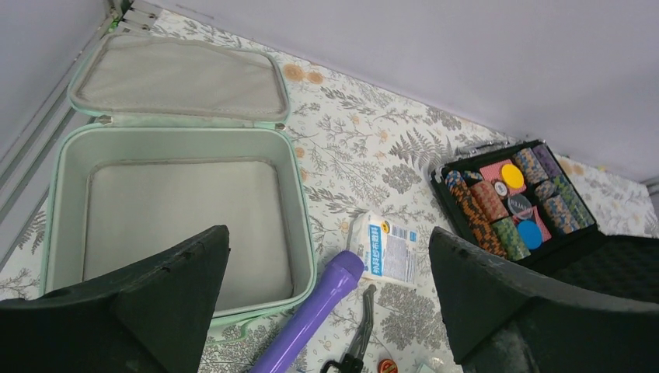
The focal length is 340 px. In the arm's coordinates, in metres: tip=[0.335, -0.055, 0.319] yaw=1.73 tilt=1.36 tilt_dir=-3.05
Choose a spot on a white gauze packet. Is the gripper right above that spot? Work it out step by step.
White gauze packet: at (390, 252)
Going straight down, the gripper lands at: (258, 303)
Gap right in the picture ≈ 0.187 m
Gap up in the picture ≈ 0.087 m
Picture right, in the arm's axes = (cos(yaw), sin(yaw)) = (cos(1.73), sin(1.73)) = (-0.159, 0.987)
Picture up, in the arm's axes = (-sin(yaw), cos(yaw)) = (-0.987, -0.159)
Move = gap right × picture right + gap up × picture up = 0.187 × (-0.159, 0.987) + 0.087 × (-0.987, -0.159) = (-0.116, 0.171) m
Target = tip + move = (0.335, -0.055) + (-0.116, 0.171) = (0.219, 0.116) m
Length of the move = √((-0.116)² + 0.171²) = 0.207 m
Lined up (within 0.02 m)? 0.207 ≥ 0.02, so no
